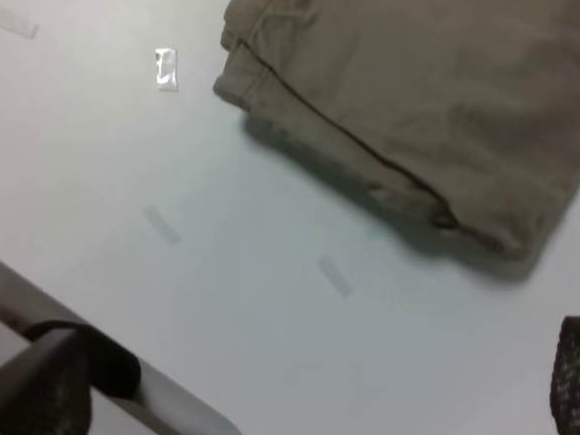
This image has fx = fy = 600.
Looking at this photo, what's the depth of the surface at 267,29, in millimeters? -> It's about 377mm away.
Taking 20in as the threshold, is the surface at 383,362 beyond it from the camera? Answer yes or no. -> no
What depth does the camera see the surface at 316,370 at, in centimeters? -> The surface at 316,370 sits about 40.1cm away.
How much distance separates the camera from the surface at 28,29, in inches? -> The surface at 28,29 sits about 17.1in away.
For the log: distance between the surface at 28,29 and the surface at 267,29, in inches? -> Roughly 7.1in.
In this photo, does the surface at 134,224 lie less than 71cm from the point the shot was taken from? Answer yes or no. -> yes
